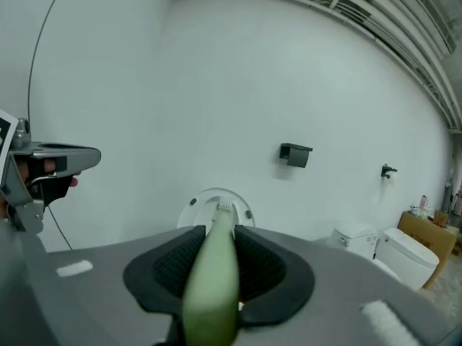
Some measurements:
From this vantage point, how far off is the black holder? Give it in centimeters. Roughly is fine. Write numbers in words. seventy-two centimetres
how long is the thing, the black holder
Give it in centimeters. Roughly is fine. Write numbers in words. nineteen centimetres
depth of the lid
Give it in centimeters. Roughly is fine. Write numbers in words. fifty-nine centimetres
